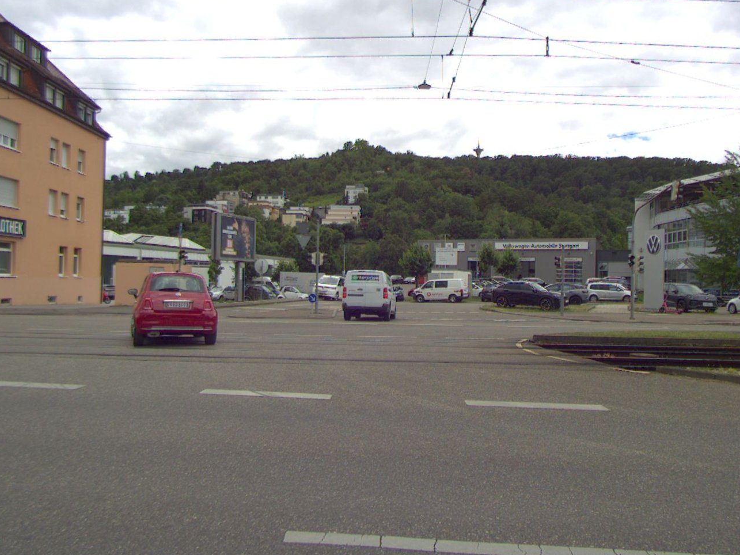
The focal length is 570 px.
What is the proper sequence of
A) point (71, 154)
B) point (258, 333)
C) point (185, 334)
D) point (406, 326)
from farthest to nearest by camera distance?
point (71, 154) → point (406, 326) → point (258, 333) → point (185, 334)

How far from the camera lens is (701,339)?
14.1 meters

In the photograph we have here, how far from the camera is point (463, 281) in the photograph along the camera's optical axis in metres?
49.4

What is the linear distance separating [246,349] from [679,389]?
20.6 feet

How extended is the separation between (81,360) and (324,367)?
3306 mm

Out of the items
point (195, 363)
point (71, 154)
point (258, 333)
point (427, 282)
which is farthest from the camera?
point (427, 282)

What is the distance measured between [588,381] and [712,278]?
180ft

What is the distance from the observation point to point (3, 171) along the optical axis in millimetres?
32019

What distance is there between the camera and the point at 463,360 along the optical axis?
8658 millimetres

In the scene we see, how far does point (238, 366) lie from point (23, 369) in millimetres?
2532

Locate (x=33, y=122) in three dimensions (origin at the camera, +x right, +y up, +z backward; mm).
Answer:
(-20432, 9041, -34329)

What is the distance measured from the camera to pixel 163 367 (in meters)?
7.22

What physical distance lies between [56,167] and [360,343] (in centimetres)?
3383

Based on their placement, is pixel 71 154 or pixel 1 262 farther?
pixel 71 154

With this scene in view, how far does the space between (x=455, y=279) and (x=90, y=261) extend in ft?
93.9

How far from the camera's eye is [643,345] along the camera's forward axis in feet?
40.0

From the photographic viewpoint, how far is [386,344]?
10.6 metres

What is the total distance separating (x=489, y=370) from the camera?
305 inches

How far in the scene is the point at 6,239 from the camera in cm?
3243

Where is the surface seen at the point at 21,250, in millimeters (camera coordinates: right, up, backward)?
(-20619, 1540, -33451)

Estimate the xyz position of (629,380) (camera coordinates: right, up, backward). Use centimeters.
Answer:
(337, -129, -738)

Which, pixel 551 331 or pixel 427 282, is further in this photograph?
pixel 427 282

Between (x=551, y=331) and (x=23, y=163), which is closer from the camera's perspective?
(x=551, y=331)
